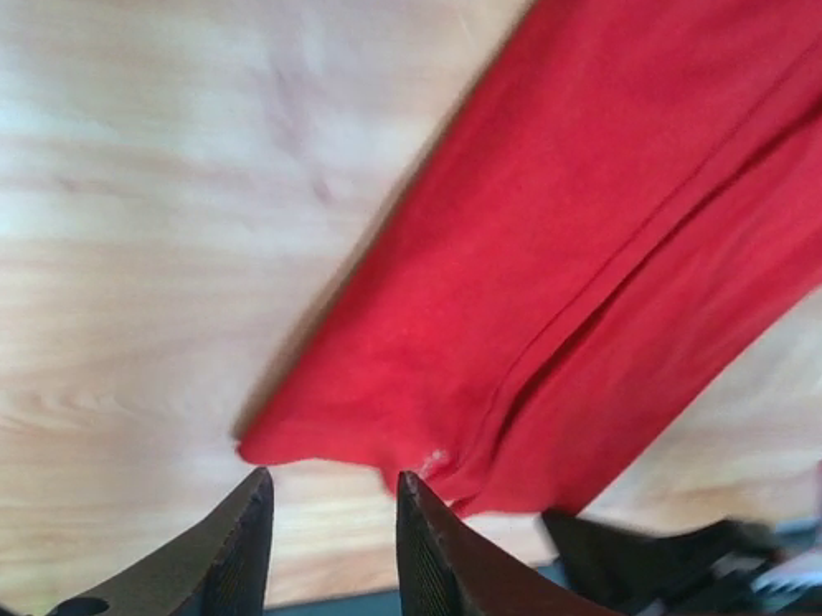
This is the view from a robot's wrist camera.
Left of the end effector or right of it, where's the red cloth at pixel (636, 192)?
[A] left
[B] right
[B] right
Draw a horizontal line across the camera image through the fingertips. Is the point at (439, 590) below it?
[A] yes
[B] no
[A] yes
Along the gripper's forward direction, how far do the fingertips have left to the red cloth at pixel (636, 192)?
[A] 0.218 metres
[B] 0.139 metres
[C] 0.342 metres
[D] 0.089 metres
[B] 0.139 metres
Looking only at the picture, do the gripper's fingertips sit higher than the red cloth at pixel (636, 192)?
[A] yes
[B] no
[B] no
